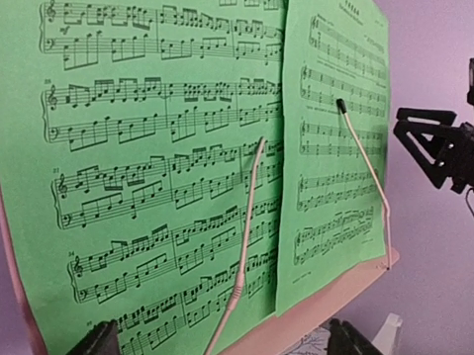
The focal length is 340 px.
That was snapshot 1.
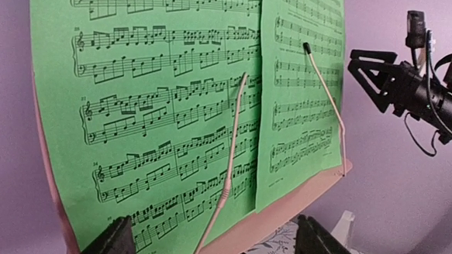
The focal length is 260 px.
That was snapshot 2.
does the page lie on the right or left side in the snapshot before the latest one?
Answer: left
